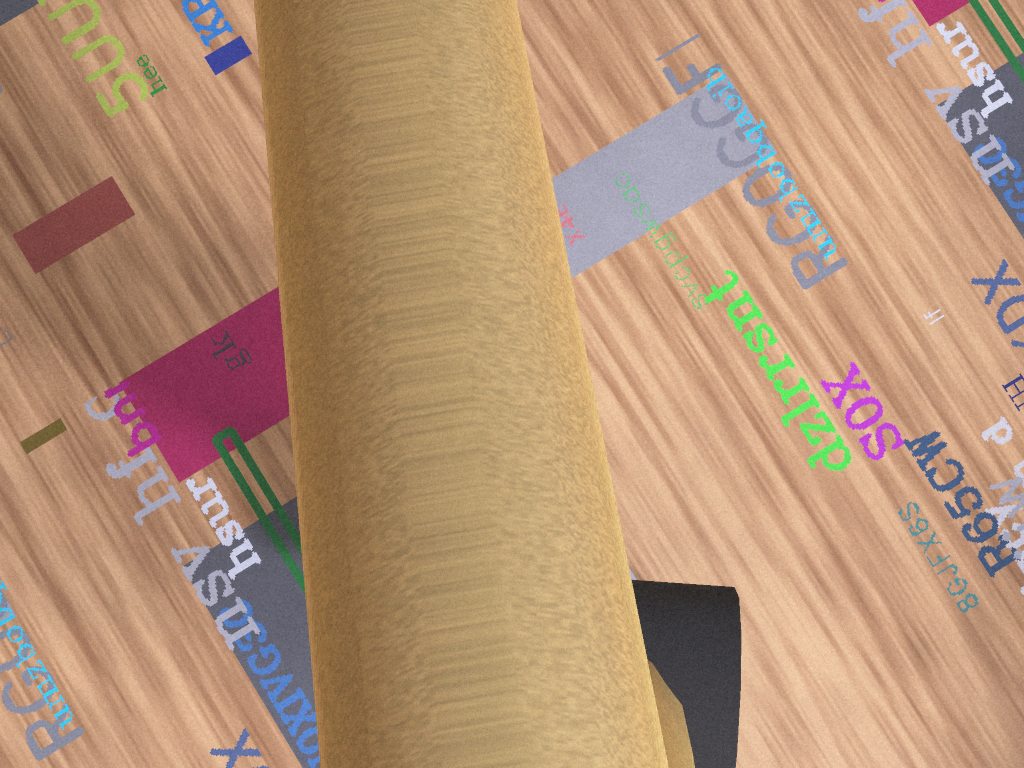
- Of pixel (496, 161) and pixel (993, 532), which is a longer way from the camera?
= pixel (993, 532)
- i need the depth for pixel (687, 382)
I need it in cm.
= 76.6
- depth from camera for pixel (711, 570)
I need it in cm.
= 75.8
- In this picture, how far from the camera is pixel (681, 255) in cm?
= 77.2
